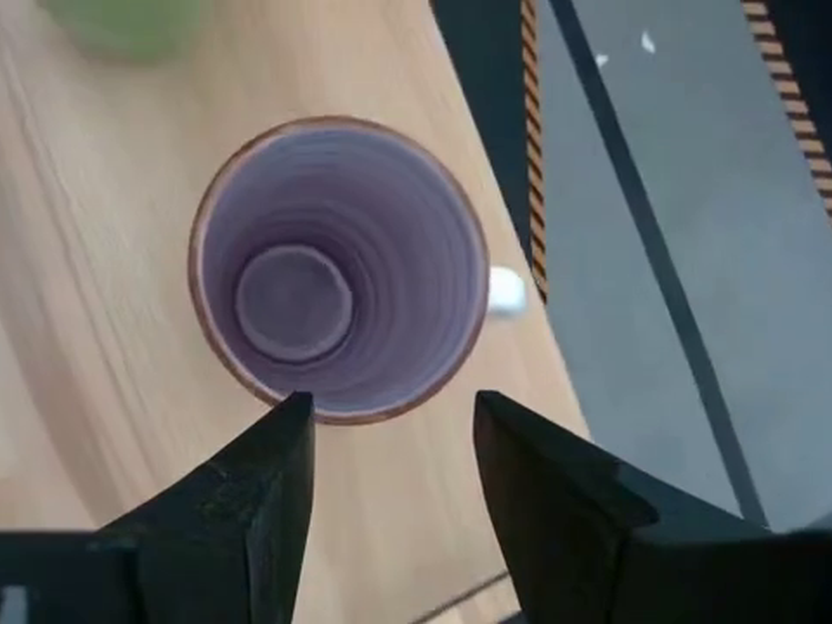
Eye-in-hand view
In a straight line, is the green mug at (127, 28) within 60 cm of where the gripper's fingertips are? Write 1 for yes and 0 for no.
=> 1
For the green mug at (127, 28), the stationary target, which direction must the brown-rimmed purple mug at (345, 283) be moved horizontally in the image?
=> Left.
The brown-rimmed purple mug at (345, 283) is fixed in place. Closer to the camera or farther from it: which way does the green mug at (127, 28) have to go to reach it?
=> Closer.
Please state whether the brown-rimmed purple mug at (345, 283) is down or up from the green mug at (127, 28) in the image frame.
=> Down.
